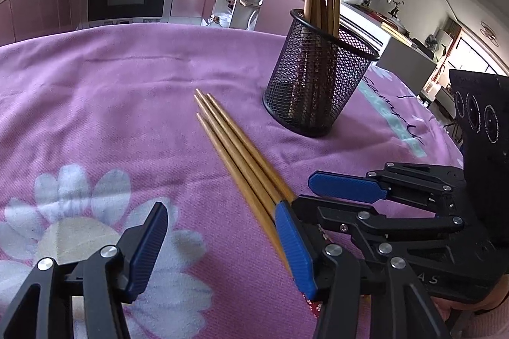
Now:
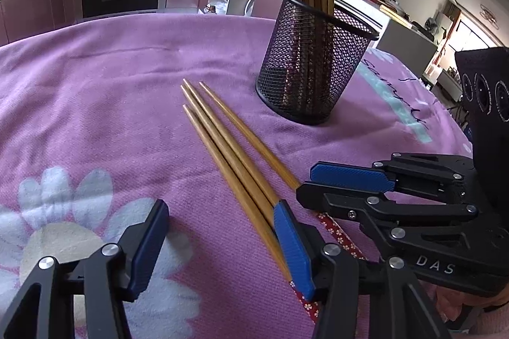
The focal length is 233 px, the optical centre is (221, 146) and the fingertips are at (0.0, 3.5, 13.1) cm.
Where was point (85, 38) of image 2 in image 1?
[100, 43]
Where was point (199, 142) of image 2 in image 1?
[211, 149]
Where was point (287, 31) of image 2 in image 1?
[295, 49]
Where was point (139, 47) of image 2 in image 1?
[153, 55]
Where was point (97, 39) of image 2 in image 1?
[111, 45]
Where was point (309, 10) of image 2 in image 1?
[316, 31]
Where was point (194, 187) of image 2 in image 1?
[207, 190]
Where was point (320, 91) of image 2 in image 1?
[323, 106]
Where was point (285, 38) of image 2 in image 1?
[294, 56]
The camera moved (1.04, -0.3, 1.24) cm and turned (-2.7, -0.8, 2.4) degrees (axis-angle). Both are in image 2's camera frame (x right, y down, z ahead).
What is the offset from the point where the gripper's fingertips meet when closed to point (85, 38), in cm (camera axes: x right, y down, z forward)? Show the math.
Same point in image 1: (100, 43)
Lens distortion: too large to triangulate
Estimated depth ≈ 21.2 cm
Right of the camera ≈ -15.7 cm
Down from the camera ≈ -12.4 cm
From the fingertips = (right, down, depth) - fingertips = (-15.7, -12.4, 21.2) - (0.0, 3.5, 13.1) = (-15.7, -15.9, 8.1) cm
Would closing now pinch that exact spot? no
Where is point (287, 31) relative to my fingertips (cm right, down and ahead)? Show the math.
Same point in image 1: (295, 49)
Lens distortion: too large to triangulate
Estimated depth ≈ 15.2 cm
Right of the camera ≈ 4.9 cm
Down from the camera ≈ -8.5 cm
From the fingertips = (right, down, depth) - fingertips = (4.9, -8.5, 15.2) - (0.0, 3.5, 13.1) = (4.9, -12.0, 2.1) cm
Would closing now pinch that exact spot? no
